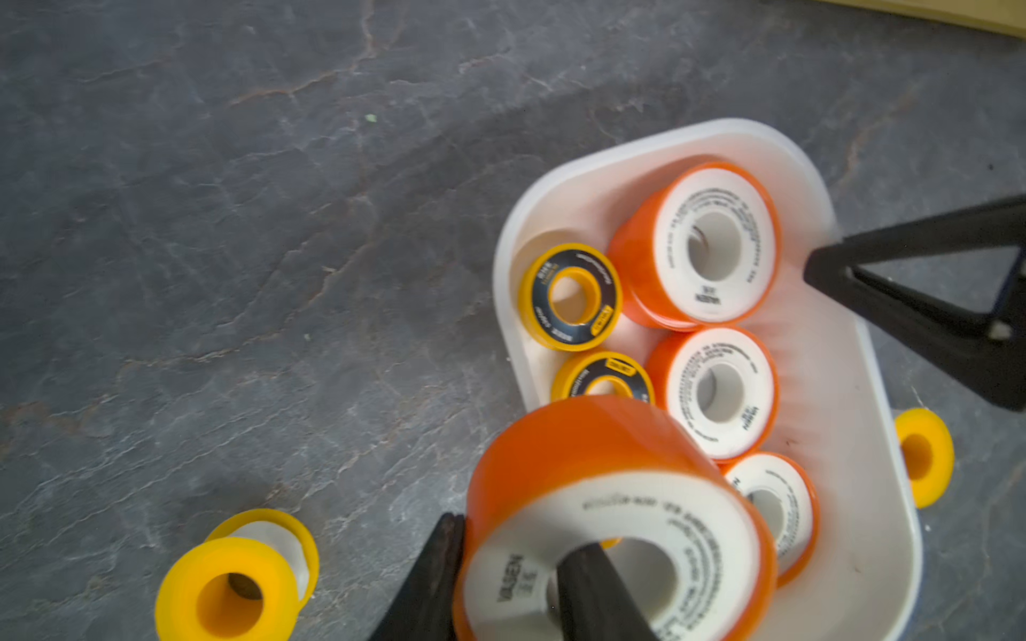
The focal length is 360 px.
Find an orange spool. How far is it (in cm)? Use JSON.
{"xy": [593, 470], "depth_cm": 7.1}
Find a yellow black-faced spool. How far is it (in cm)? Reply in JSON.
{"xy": [572, 261], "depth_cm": 18.2}
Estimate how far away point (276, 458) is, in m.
0.184
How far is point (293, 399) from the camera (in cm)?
18.6
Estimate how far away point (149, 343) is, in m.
0.176
